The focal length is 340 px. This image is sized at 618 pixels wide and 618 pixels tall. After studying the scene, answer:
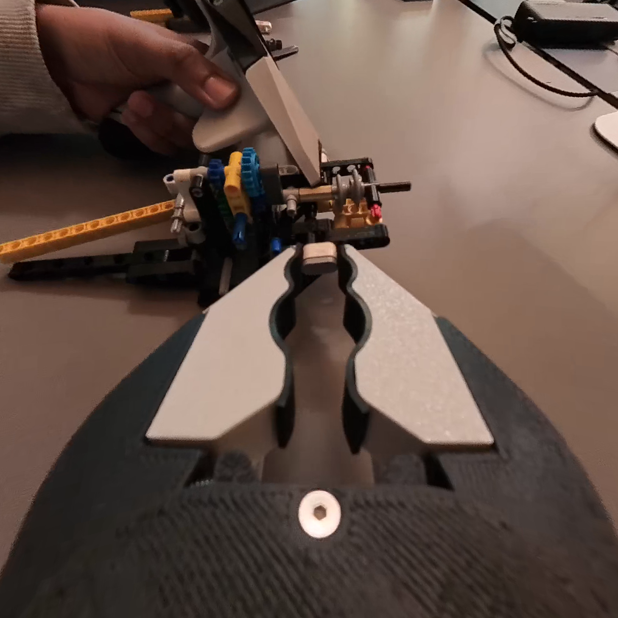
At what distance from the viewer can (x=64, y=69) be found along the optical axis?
192 millimetres

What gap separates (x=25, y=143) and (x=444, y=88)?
36.3cm

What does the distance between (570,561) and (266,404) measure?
0.174 ft

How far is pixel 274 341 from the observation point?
8.7 centimetres

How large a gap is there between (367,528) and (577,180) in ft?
1.084

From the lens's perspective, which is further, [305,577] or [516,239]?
[516,239]

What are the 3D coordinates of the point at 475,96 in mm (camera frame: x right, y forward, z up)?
(166, 314, 213)

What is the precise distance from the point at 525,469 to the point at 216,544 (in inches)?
2.03

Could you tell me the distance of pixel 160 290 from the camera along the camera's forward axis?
0.195m

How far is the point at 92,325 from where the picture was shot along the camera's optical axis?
0.184 m

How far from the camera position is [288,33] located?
1.142 ft

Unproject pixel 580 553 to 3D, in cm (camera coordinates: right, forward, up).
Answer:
(3.9, 5.1, -3.5)

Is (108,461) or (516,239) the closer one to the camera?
(108,461)

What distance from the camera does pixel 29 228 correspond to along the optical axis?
0.209 meters

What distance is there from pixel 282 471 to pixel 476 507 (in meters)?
0.119

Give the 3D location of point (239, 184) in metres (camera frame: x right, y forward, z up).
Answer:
(-0.030, 0.148, 0.056)

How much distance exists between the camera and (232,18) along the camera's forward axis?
0.503 ft

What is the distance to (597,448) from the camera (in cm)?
16.9

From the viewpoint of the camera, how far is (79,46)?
7.11 inches

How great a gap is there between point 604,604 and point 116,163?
0.974 feet
